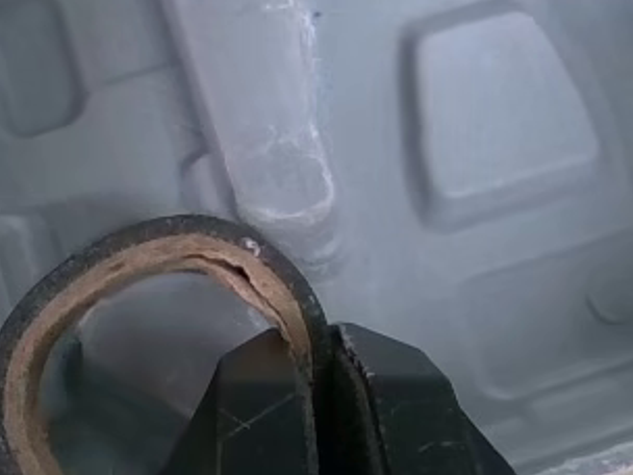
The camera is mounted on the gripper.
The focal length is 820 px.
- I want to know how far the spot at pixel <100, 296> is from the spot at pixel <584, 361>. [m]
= 0.069
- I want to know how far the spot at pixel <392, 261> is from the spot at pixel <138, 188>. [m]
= 0.038
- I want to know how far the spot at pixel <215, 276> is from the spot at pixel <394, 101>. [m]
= 0.040
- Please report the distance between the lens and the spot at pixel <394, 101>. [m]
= 0.127
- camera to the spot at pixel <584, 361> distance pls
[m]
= 0.122
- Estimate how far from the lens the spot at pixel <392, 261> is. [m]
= 0.121
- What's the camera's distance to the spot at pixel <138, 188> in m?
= 0.119
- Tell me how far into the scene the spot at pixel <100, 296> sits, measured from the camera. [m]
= 0.107
